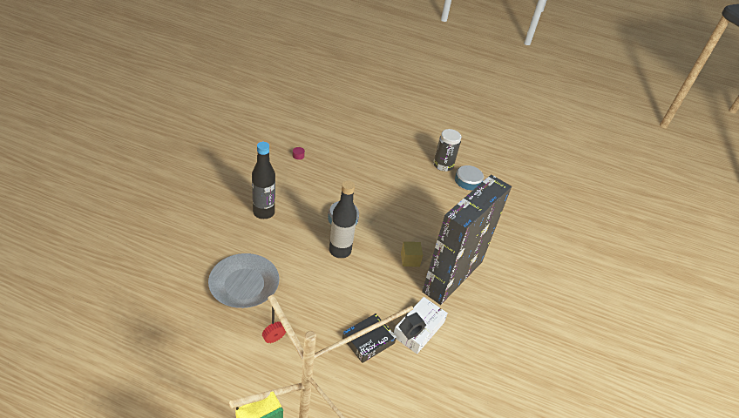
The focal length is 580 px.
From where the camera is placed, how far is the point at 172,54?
2.101 meters

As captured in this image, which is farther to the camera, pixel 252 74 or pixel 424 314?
pixel 252 74

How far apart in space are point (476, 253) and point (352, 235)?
313 millimetres

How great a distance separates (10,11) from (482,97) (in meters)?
1.810

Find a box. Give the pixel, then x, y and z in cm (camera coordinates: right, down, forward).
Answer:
[464,238], at (21.0, 6.4, 126.5)

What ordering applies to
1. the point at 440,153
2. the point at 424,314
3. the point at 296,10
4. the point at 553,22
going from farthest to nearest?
the point at 553,22 > the point at 296,10 > the point at 440,153 > the point at 424,314

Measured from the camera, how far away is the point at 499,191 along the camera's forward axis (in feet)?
4.384

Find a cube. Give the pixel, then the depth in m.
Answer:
(411, 253), 1.477 m

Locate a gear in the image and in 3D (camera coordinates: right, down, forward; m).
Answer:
(274, 332), at (-0.154, 0.199, 0.930)

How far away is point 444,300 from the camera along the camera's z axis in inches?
56.10

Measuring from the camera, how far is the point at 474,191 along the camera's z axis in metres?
1.326

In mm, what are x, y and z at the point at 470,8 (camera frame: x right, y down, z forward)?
(470, -937, 2687)

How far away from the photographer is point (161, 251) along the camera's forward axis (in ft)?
4.742

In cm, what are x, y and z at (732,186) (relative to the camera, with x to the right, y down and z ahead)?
(121.5, -7.4, 192.8)

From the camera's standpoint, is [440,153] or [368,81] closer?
[440,153]

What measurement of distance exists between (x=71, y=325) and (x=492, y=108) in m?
1.516

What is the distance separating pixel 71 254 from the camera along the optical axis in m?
1.405

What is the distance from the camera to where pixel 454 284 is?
4.672 ft

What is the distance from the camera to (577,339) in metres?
1.404

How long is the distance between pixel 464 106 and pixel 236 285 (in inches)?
43.54

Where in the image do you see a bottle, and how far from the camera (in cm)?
[263,184], 147.7 cm
